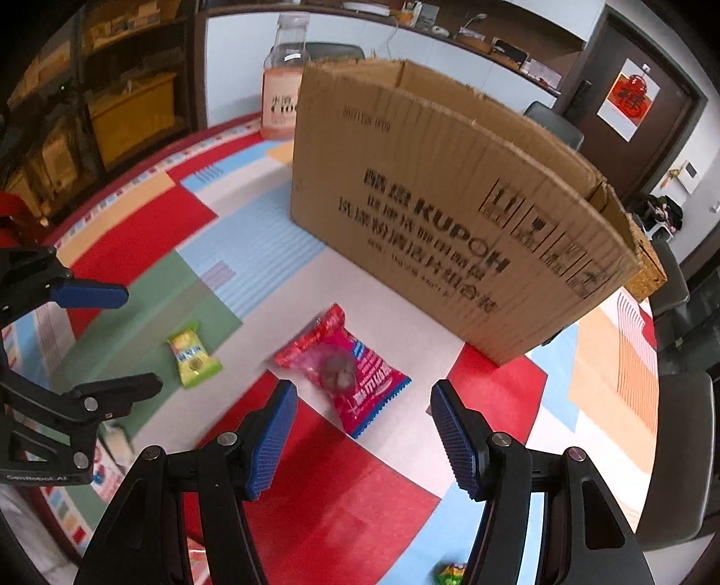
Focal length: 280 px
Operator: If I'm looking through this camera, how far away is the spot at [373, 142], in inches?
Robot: 5.4
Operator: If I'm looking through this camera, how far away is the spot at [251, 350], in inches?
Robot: 7.1
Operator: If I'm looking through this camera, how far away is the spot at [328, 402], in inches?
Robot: 6.9
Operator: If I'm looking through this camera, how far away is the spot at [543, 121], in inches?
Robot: 40.4
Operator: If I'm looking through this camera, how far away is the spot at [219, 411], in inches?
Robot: 6.1
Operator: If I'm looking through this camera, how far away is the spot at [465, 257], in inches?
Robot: 6.3
